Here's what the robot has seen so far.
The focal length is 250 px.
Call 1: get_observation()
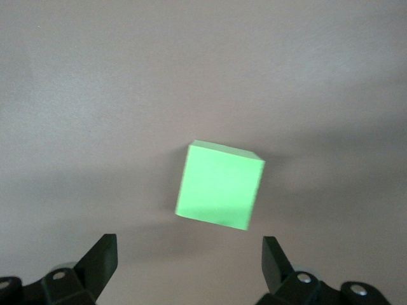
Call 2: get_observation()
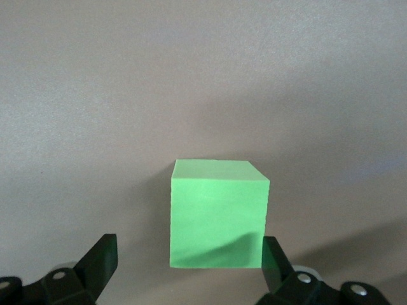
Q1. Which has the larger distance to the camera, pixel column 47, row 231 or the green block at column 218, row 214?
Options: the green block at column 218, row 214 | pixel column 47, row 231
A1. pixel column 47, row 231

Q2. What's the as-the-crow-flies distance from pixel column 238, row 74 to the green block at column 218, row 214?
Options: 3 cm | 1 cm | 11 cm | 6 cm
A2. 11 cm

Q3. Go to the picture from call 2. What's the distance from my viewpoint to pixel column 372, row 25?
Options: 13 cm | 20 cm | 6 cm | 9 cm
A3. 20 cm

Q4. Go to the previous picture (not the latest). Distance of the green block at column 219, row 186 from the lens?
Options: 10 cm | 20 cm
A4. 20 cm

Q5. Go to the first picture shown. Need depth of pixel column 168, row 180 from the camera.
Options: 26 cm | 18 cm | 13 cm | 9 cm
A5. 26 cm

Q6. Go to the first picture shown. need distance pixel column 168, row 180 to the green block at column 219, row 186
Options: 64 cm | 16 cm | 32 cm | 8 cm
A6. 8 cm

